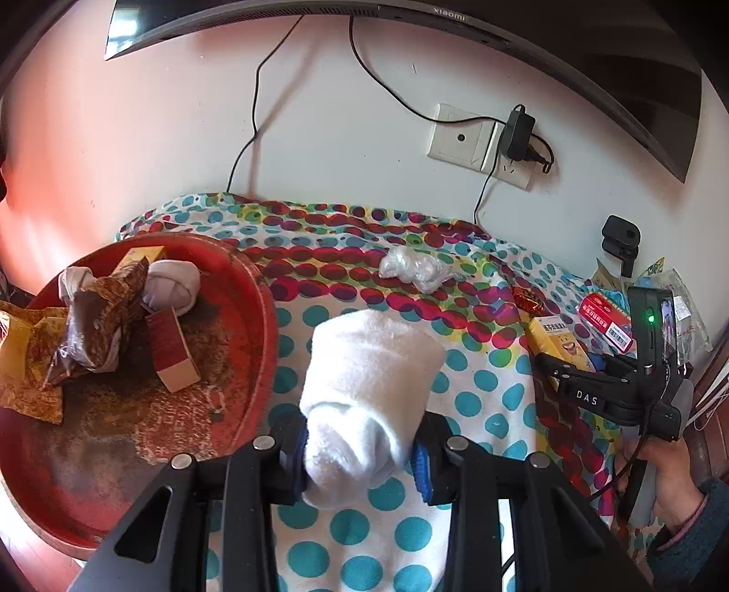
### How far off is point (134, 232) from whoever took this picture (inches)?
The camera is separated from point (134, 232) by 12.2 in.

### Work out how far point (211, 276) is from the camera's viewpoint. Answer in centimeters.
The distance between the lens and point (211, 276) is 26.2 cm.

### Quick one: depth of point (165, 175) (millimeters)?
Point (165, 175) is at a depth of 375 mm.

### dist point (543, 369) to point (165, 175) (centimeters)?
The distance separating point (543, 369) and point (165, 175) is roughly 64.0 cm.

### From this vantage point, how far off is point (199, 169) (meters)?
Point (199, 169) lies at roughly 0.374 m from the camera.

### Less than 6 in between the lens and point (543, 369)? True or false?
false

